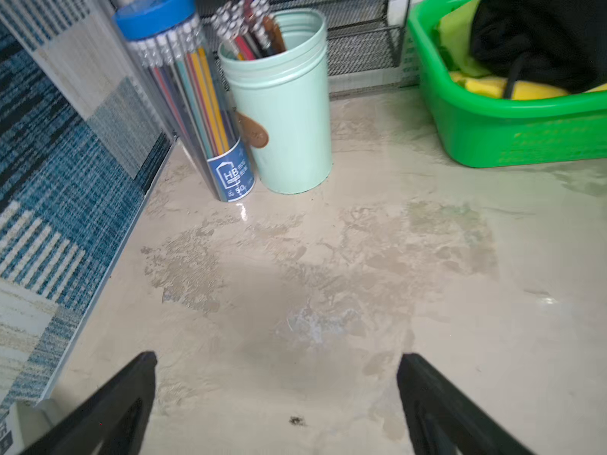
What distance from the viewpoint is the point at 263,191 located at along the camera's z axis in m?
0.34

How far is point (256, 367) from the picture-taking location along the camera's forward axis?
0.23 metres

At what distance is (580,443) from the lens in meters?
0.18

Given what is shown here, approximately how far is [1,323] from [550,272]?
0.53 metres

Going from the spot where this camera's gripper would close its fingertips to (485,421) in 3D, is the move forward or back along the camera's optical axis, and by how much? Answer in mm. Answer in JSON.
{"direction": "back", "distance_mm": 30}

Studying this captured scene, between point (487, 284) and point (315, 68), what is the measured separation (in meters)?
0.24

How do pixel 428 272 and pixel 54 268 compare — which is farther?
pixel 54 268

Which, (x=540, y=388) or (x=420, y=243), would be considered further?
(x=420, y=243)

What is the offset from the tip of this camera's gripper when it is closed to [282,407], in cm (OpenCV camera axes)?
(-1.1, 8.8, 11.2)

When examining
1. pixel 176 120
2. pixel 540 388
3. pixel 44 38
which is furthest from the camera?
pixel 44 38

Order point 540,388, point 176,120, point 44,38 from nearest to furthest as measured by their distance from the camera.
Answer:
1. point 540,388
2. point 176,120
3. point 44,38

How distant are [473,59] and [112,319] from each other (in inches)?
18.42

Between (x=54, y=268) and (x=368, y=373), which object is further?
(x=54, y=268)

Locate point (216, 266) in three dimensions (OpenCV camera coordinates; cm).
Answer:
(-10.3, 4.2, 29.1)

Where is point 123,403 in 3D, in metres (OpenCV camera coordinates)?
(-0.054, 0.049, 0.073)

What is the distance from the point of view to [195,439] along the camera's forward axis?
20.3 centimetres

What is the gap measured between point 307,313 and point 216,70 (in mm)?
236

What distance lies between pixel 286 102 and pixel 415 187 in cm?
17.7

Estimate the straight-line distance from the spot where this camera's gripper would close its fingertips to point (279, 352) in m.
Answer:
0.15

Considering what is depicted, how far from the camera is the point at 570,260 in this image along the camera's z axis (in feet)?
0.79

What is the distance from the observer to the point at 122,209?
1.322ft

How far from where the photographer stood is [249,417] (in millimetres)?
208

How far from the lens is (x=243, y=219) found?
12.75 inches

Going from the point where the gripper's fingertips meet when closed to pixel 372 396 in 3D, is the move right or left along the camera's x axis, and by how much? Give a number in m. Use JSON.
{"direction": "right", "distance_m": 0.059}

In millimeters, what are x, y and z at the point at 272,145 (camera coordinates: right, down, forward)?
(-34, -84, 274)

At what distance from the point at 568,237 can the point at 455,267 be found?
0.337ft

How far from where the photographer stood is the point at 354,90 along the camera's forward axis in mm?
433
